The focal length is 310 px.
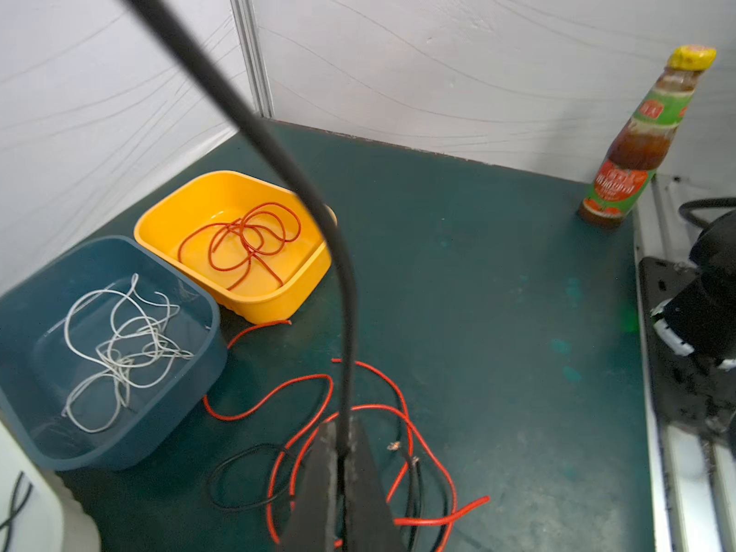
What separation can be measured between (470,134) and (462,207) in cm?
19.5

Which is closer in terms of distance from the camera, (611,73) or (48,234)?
(48,234)

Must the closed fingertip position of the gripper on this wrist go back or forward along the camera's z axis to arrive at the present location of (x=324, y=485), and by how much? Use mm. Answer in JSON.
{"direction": "back", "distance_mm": 24}

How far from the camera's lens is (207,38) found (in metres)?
0.553

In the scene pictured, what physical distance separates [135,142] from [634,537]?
29.67 inches

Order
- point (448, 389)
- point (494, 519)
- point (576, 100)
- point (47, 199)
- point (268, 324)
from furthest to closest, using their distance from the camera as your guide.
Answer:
point (576, 100)
point (47, 199)
point (268, 324)
point (448, 389)
point (494, 519)

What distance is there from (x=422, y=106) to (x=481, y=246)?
0.316 meters

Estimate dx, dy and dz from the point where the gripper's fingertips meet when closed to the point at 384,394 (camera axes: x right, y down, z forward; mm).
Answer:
(25, 59, 212)

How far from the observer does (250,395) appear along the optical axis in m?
0.301

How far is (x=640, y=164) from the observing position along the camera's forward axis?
389mm

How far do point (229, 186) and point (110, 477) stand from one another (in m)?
0.351

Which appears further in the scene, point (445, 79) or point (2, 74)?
point (445, 79)

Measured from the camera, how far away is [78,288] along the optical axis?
34.5cm

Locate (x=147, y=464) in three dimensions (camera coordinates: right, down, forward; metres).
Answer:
(-0.197, 0.157, 0.259)

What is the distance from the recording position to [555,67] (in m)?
0.489

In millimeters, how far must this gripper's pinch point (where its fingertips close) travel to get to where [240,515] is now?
217

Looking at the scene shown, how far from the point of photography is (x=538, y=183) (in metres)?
0.523

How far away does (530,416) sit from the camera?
0.300 meters

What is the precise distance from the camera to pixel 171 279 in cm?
32.1

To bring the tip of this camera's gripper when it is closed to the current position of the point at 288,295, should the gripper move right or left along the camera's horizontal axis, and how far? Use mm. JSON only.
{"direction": "left", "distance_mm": 73}

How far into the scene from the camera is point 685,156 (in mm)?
513

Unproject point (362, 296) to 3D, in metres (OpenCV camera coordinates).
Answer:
(-0.009, 0.022, 0.380)

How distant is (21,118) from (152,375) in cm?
36.9

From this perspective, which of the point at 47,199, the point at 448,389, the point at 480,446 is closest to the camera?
the point at 480,446

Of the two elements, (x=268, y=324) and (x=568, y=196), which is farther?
(x=568, y=196)

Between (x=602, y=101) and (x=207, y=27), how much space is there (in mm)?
689

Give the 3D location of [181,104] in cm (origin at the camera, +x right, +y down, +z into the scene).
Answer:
(-35.7, -30.8, 54.7)
